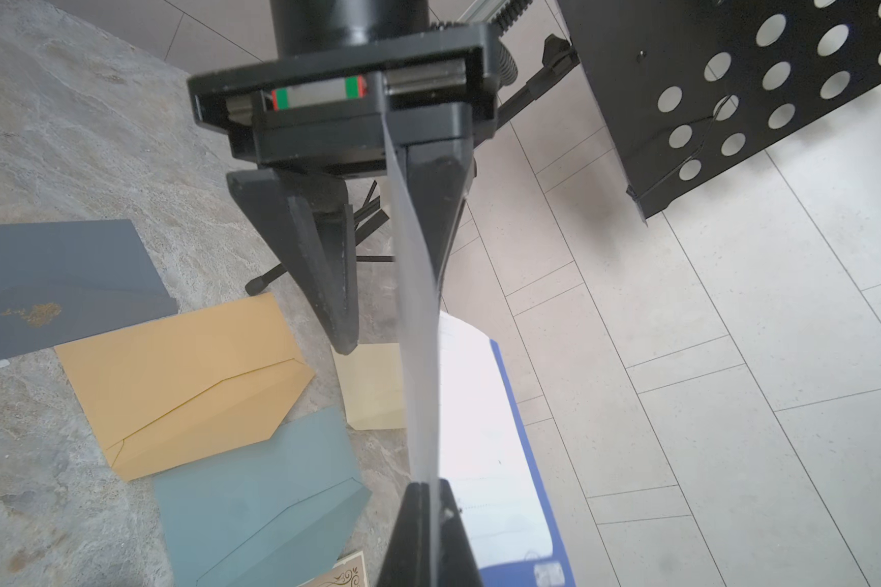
Grasp planning: width of the envelope at (x=190, y=384)?
1) 71 millimeters
2) 144 millimeters
3) 292 millimeters
4) 35 millimeters
Answer:
2) 144 millimeters
